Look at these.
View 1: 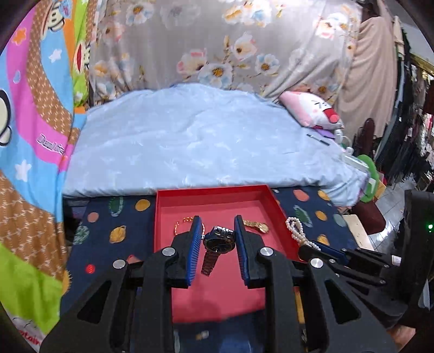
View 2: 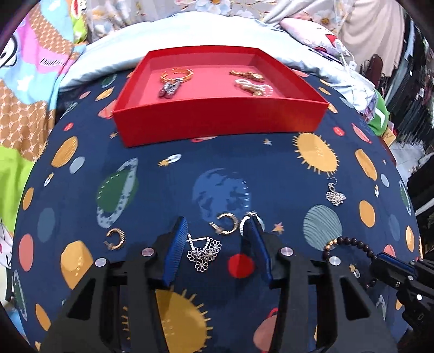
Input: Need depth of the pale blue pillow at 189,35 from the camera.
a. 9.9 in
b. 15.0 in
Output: b. 15.0 in
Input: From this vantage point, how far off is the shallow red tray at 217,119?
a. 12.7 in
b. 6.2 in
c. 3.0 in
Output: b. 6.2 in
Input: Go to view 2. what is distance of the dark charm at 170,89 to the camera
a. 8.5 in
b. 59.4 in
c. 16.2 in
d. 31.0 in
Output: a. 8.5 in
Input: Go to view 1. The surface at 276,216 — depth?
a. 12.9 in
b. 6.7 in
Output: a. 12.9 in
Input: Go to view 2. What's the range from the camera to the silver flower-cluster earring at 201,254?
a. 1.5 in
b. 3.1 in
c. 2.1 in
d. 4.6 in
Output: d. 4.6 in
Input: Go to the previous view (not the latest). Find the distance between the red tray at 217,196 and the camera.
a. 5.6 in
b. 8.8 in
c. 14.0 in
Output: c. 14.0 in
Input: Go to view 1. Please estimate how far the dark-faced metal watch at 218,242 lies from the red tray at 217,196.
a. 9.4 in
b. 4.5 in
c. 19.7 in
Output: a. 9.4 in
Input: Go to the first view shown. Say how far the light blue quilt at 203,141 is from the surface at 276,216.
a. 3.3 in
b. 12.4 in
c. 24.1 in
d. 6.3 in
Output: b. 12.4 in
